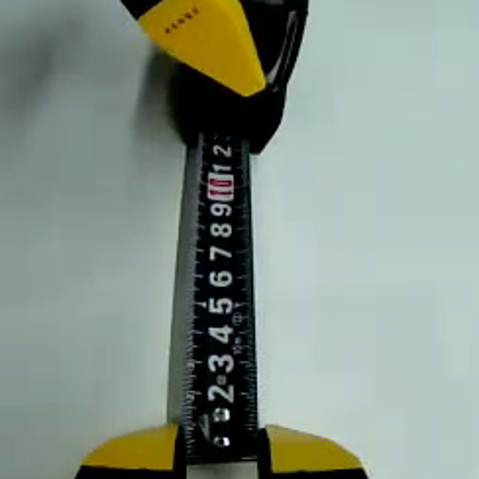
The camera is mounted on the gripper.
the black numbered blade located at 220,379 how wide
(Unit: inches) About 0.9 in, judging by the image.
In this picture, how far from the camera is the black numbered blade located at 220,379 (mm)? Its depth is about 123 mm.
